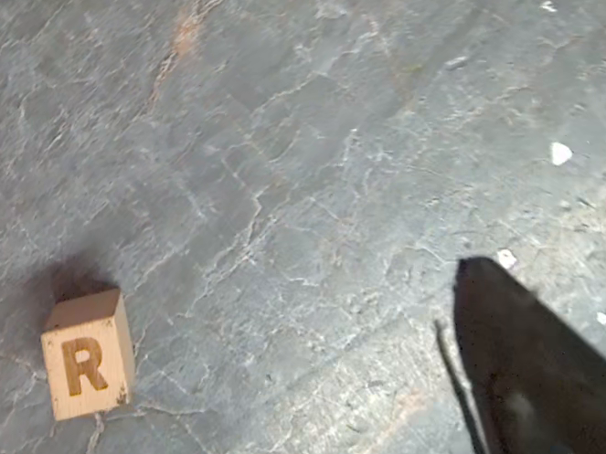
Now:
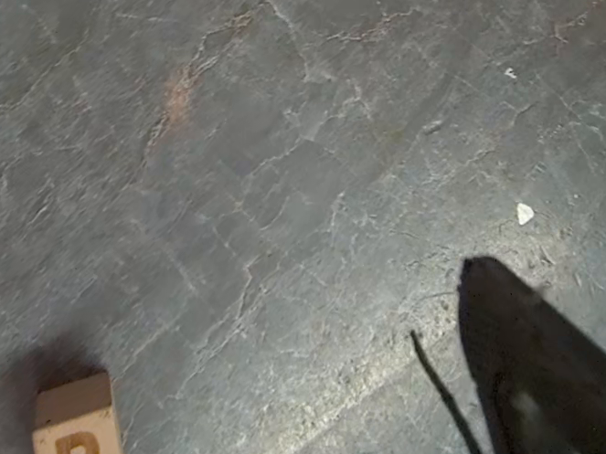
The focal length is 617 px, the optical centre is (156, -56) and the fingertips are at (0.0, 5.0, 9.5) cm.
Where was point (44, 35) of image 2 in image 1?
out of view
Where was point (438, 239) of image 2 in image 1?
[461, 177]
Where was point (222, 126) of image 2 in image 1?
[231, 61]
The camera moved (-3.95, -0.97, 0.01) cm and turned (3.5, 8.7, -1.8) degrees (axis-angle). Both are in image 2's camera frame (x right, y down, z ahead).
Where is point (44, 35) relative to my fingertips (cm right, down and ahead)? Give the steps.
Same point in image 1: out of view, so can't triangulate
Estimated depth ≈ 27.5 cm
Right of the camera ≈ -5.0 cm
Down from the camera ≈ 3.8 cm
From the fingertips = (right, down, depth) - fingertips = (-5.0, 3.8, 27.5) - (0.0, 5.0, 9.5) = (-5.0, -1.2, 18.0) cm
Between the fingers? no
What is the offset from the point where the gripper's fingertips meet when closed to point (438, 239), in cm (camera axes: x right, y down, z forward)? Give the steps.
Same point in image 1: (461, 177)
Lens distortion: small
Corrected for the turn = (461, 177) rotated by (-3.5, -8.7, 1.8) degrees = (350, 213)
Disparity in x = 350 - 438 = -88 px
Pixels from centre = 350 - 156 = 194 px
Depth = (focal length · move right - pixels from centre · move ahead) / disparity = (617 · (-3.95) - 194 · 0.01) / (-88) = (-2437.15 - 1.94) / (-88) = -2439.09 / (-88) = 27.7 cm
Right of the camera ≈ 12.7 cm
Down from the camera ≈ 12.5 cm
From the fingertips = (right, down, depth) - fingertips = (12.7, 12.5, 27.7) - (0.0, 5.0, 9.5) = (12.7, 7.5, 18.2) cm
Between the fingers? no
